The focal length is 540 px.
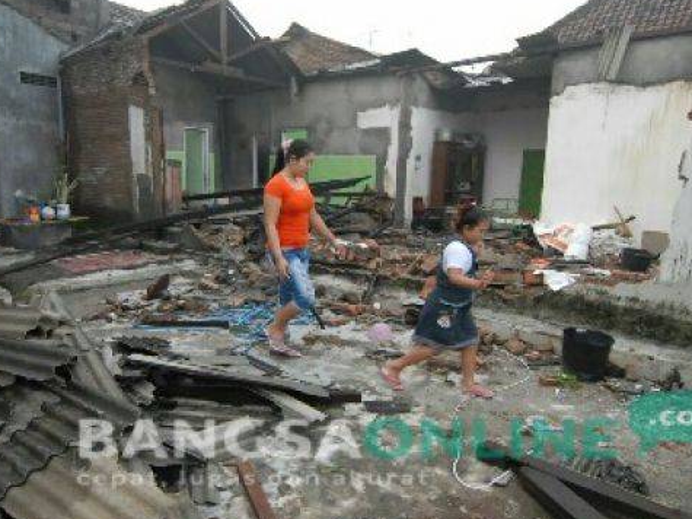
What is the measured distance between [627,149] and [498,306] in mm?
7358

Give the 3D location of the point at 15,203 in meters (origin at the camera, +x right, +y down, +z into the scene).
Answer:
(-7.35, -1.25, 11.62)

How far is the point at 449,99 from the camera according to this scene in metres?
16.0

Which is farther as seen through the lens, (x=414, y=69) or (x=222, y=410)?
(x=414, y=69)

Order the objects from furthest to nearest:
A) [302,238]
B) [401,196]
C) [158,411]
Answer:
[401,196] > [302,238] > [158,411]

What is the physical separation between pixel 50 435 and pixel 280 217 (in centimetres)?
261

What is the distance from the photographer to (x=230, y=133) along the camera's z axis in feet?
55.8

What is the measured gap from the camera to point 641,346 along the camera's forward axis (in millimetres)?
5049

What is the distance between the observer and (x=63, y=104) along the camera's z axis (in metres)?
12.3

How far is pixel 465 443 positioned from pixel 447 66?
11.3m

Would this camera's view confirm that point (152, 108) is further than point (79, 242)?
Yes

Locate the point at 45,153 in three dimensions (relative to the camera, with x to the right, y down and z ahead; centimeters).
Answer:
(-699, -246, 1219)

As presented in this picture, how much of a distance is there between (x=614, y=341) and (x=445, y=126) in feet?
39.2

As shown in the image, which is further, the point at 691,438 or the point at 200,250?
the point at 200,250

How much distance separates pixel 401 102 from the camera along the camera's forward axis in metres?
14.2

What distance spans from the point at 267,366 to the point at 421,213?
10.8 metres

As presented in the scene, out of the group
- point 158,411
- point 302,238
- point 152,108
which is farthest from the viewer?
point 152,108

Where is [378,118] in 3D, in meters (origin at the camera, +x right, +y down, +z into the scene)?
(0.86, -3.85, 14.61)

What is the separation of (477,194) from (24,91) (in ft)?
42.6

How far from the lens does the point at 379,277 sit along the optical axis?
7.45 meters

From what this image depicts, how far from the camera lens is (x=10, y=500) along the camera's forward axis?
85.9 inches

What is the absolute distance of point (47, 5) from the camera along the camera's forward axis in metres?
12.0

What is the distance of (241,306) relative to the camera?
22.1 feet
